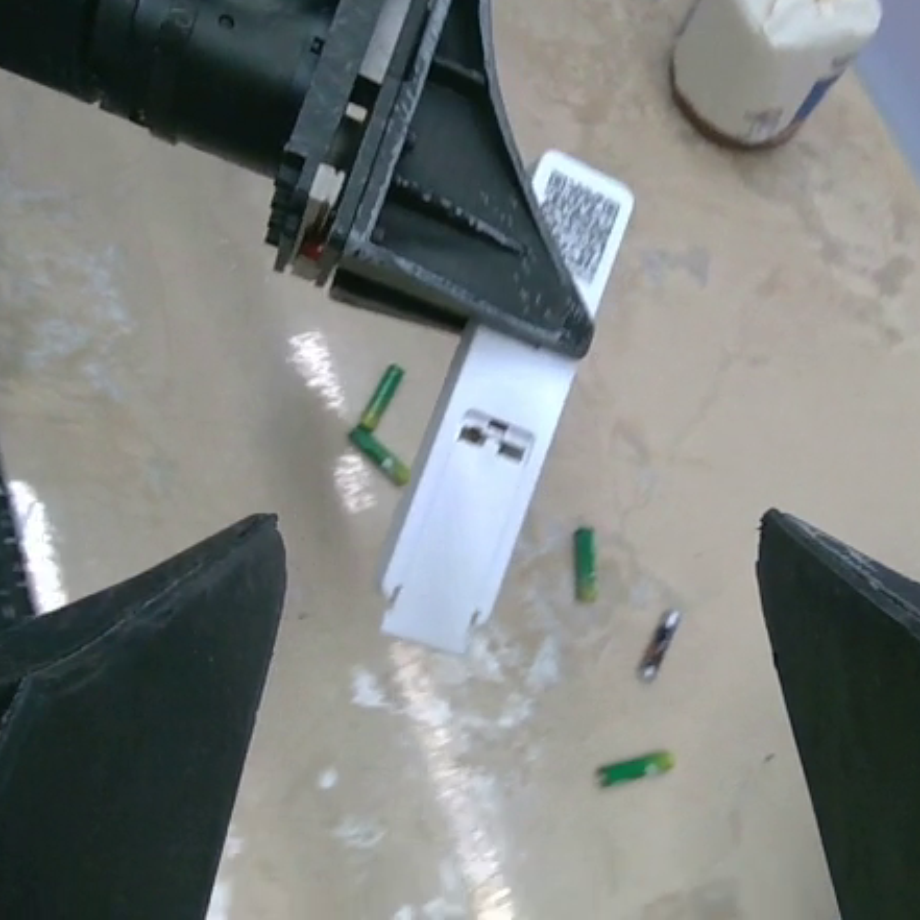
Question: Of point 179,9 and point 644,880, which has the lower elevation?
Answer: point 644,880

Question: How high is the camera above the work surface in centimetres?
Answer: roughly 46.1cm

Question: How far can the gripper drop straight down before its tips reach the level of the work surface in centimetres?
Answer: roughly 32.0cm

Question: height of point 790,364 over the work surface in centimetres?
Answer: roughly 0.0cm

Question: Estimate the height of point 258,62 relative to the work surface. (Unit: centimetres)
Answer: roughly 27.9cm

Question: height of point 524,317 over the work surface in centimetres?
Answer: roughly 25.1cm

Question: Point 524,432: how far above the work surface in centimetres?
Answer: roughly 23.3cm

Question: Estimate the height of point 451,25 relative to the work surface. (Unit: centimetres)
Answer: roughly 28.6cm

